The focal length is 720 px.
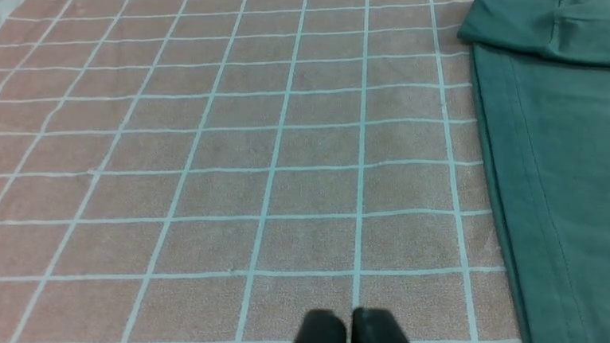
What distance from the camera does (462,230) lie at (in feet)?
1.10

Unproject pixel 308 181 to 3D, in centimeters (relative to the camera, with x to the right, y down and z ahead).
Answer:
(0.2, 0.5, 37.6)

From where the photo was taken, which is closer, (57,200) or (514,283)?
(514,283)

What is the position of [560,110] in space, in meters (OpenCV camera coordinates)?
(0.144, -0.035, 0.402)

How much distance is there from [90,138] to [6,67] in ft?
0.42

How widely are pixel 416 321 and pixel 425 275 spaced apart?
0.087ft

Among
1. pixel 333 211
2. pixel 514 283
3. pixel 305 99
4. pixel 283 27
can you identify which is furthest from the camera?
pixel 283 27

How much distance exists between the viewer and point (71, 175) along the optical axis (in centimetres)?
40.0

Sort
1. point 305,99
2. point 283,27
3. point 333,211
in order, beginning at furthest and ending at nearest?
1. point 283,27
2. point 305,99
3. point 333,211

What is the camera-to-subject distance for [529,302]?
0.965ft

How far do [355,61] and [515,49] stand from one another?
0.338 ft

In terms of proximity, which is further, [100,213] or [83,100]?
[83,100]

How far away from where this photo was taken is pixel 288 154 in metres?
0.40

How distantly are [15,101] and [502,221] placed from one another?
0.32 m

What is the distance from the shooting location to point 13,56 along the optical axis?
52.4 cm

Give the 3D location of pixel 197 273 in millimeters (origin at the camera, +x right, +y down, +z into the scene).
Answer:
(-49, 47, 330)

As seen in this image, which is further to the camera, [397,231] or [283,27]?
[283,27]

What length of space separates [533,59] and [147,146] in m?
0.24

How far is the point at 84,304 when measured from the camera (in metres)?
0.32

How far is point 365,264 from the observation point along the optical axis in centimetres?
32.3

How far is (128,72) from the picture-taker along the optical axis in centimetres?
49.1

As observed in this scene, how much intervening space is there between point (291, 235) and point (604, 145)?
17.3 cm

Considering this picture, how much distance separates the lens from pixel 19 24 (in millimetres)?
568
